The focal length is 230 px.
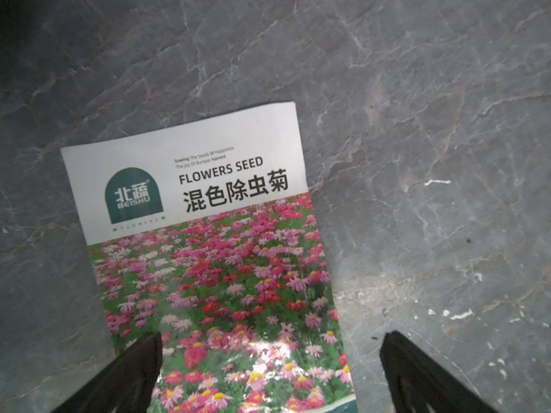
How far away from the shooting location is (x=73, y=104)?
0.107 meters

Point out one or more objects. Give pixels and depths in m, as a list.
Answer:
- pink-field packet [213,250]: 0.116 m

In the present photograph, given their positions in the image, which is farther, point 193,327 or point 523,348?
point 523,348

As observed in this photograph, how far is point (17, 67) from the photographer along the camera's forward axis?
4.10 inches

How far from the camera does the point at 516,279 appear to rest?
13.9 cm

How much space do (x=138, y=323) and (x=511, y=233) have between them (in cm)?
21.0

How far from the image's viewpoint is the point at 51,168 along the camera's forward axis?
0.349 feet

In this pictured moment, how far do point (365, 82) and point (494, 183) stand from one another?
93mm

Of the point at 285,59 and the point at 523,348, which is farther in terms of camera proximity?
the point at 523,348

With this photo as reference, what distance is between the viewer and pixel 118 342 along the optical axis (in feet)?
0.359

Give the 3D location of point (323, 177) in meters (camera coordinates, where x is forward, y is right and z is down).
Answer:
(0.123, 0.025, -0.014)

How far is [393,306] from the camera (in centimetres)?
13.0

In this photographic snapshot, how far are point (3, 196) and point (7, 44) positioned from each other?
0.065 m

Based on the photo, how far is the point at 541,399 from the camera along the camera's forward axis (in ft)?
0.472

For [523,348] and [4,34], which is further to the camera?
[523,348]

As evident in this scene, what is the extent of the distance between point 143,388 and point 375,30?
7.26 inches

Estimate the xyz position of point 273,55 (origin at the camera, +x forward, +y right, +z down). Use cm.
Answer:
(11.8, -0.1, -7.2)

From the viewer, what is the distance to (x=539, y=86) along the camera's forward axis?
0.450 feet
